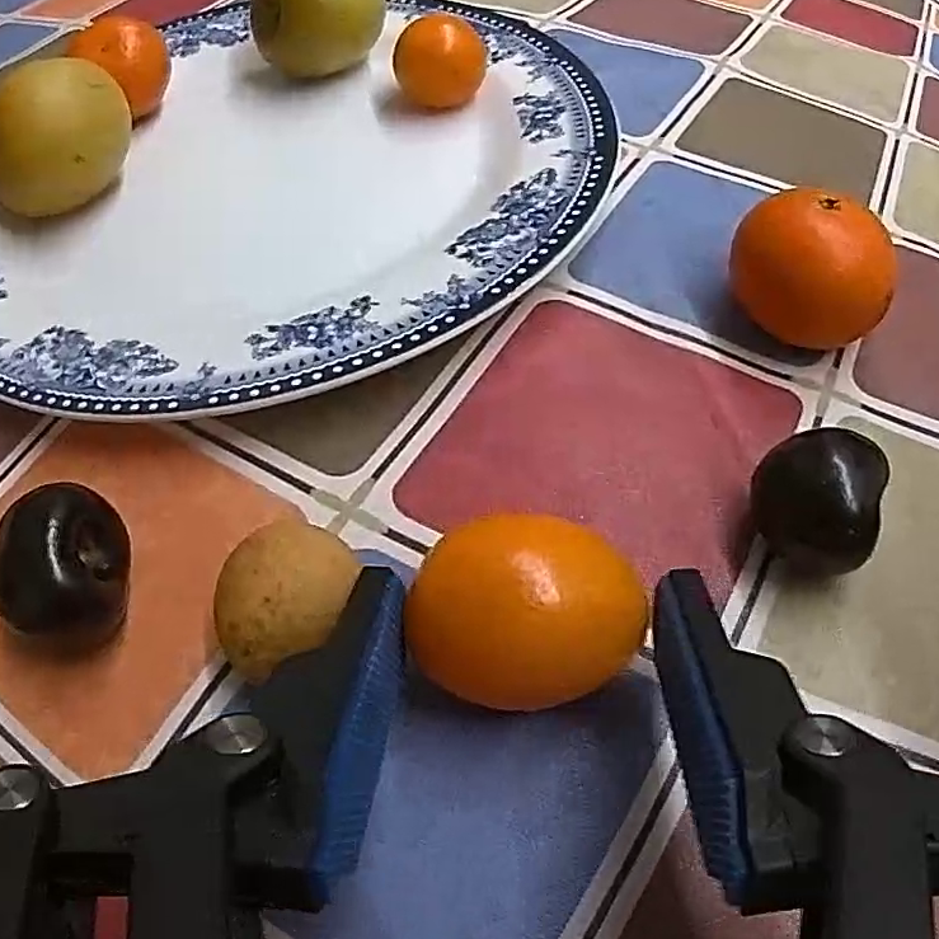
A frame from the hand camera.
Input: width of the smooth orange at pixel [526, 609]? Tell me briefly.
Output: Looks like 37 millimetres.
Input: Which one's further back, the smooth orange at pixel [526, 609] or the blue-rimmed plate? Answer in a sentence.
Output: I'd go with the blue-rimmed plate.
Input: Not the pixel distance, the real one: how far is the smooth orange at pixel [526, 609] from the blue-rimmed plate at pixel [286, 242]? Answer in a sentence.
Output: The distance is about 128 millimetres.
